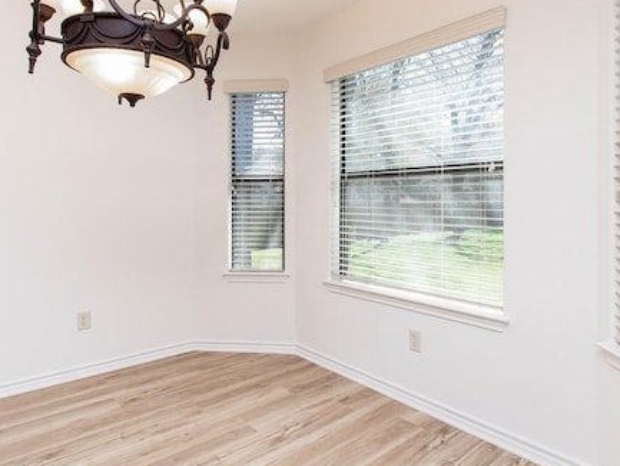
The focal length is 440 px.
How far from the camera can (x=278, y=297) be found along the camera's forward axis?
3543mm

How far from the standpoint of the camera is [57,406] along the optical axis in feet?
8.49

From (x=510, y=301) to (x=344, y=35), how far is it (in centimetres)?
206

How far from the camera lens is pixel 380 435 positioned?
2329mm

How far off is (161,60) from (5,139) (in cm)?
184

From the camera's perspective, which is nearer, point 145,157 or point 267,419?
point 267,419

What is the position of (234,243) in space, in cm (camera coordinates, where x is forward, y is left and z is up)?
(358, 62, -8)

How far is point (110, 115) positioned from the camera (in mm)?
3005

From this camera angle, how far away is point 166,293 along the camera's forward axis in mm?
3423

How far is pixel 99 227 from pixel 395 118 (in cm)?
214

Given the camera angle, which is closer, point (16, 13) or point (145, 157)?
point (16, 13)

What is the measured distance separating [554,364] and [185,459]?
5.73ft

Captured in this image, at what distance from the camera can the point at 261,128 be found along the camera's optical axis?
11.4 ft

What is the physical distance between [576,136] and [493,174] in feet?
1.44

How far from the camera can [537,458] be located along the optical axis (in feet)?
6.88

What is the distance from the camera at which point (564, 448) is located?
2015 millimetres

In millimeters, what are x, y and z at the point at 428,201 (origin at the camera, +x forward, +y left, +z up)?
(2583, -700, 191)

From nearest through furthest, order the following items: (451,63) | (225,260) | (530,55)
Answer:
(530,55), (451,63), (225,260)

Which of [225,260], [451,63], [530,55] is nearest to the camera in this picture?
[530,55]

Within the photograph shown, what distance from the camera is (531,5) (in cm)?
201

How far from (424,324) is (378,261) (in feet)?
1.71

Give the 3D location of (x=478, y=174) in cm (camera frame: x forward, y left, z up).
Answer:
(231, -89, 32)
